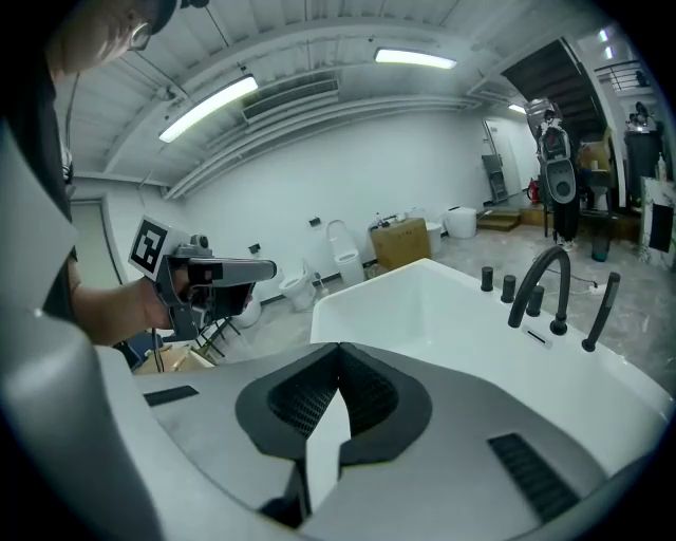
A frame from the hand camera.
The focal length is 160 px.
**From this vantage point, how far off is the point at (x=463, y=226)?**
approximately 230.4 centimetres

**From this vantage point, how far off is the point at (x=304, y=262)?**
approximately 253.5 centimetres

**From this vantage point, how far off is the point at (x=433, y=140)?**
approximately 232.8 centimetres

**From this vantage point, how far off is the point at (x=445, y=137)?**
approximately 231.1 centimetres

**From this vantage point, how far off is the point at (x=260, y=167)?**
approximately 228.5 centimetres

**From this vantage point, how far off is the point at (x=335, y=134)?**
approximately 224.8 centimetres

